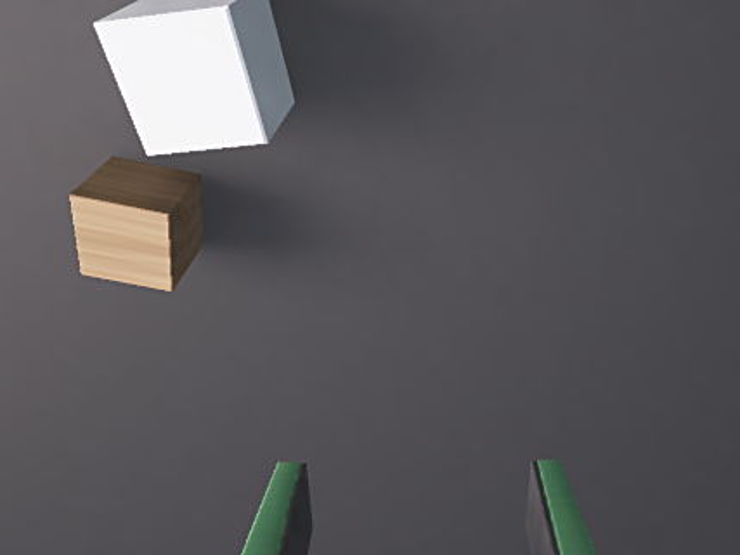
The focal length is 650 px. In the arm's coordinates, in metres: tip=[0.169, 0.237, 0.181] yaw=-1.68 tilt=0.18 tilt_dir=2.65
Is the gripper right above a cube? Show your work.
Cube: at (198, 71)
Going straight down, the gripper lands at: (446, 171)
Error right in the picture ≈ -0.070 m
Error up in the picture ≈ 0.046 m
Picture right, in the arm's axes = (cos(yaw), sin(yaw)) = (cos(-1.68), sin(-1.68)) = (-0.109, -0.994)
Picture up, in the arm's axes = (-sin(yaw), cos(yaw)) = (0.994, -0.109)
Move = error right × picture right + error up × picture up = -0.070 × (-0.109, -0.994) + 0.046 × (0.994, -0.109) = (0.053, 0.065) m
New position = tip + move = (0.169, 0.237) + (0.053, 0.065) = (0.222, 0.302) m
Distance to move = √(0.053² + 0.065²) = 0.084 m
Lined up (within 0.02 m)? 0.084 ≥ 0.02, so no
